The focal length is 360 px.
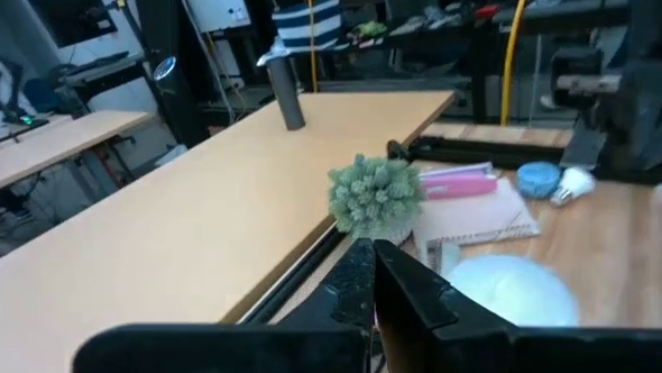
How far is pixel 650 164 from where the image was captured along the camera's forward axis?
0.236 m

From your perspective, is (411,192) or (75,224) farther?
(75,224)

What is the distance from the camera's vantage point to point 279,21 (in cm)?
240.4

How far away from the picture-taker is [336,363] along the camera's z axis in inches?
1.33

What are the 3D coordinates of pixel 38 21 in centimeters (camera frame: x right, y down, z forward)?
(-225.2, -126.7, 283.3)

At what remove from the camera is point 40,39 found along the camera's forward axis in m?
2.941

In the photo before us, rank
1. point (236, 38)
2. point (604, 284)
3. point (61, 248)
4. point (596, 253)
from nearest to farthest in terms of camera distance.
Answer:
1. point (604, 284)
2. point (596, 253)
3. point (61, 248)
4. point (236, 38)

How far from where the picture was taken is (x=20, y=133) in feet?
8.116

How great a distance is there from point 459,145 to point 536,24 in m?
0.417

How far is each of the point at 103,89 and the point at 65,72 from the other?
30.9cm

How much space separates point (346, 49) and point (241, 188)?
64.36 inches

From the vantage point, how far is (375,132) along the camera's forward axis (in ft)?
3.239

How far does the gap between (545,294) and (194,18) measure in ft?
16.292

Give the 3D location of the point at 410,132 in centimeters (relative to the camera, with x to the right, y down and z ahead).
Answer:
(20.3, -14.0, 93.3)

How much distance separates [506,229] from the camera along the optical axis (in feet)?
1.731

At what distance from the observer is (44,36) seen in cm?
291.5

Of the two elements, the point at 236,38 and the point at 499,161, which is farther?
the point at 236,38

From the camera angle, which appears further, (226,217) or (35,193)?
(35,193)

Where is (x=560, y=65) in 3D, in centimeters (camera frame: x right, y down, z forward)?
(20.1, -10.6, 31.4)

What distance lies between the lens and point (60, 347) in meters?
0.574

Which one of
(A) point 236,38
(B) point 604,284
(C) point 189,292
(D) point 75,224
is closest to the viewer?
(B) point 604,284

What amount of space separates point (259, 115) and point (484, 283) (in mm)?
1233

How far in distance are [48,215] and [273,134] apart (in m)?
2.822
